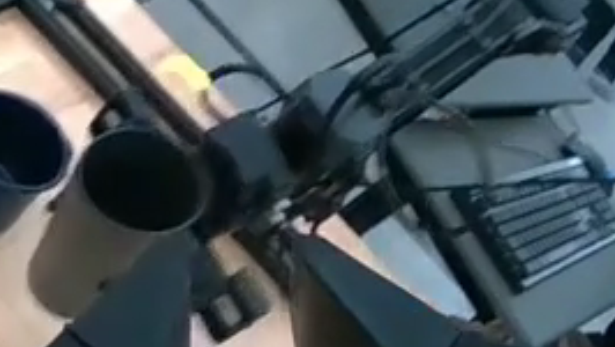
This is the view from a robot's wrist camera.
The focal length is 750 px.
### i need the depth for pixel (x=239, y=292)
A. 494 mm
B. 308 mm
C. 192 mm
A. 494 mm

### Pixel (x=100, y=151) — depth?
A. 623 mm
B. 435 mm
B. 435 mm

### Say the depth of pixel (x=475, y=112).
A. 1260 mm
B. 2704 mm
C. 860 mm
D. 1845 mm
A. 1260 mm

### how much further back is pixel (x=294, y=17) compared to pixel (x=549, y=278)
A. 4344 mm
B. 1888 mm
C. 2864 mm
B. 1888 mm

